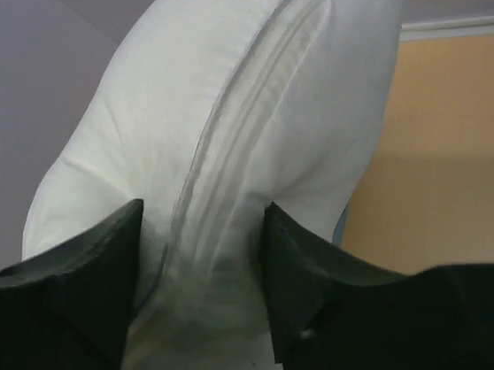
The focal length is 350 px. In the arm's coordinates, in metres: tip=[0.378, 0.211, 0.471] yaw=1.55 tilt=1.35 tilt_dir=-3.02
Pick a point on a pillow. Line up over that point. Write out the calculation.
Pillow: at (239, 100)
Going straight down, the gripper lands at: (200, 205)
Gap right in the picture ≈ 0.036 m
Gap up in the picture ≈ 0.023 m
Picture right, in the arm's axes = (cos(yaw), sin(yaw)) = (cos(1.55), sin(1.55)) = (0.021, 1.000)
Picture up, in the arm's axes = (-sin(yaw), cos(yaw)) = (-1.000, 0.021)
Move = gap right × picture right + gap up × picture up = 0.036 × (0.021, 1.000) + 0.023 × (-1.000, 0.021) = (-0.022, 0.036) m
Goal = tip + move = (0.378, 0.211) + (-0.022, 0.036) = (0.356, 0.247) m
Length of the move = √((-0.022)² + 0.036²) = 0.042 m
Lined up before moving (within 0.02 m)? 0.042 ≥ 0.02, so no
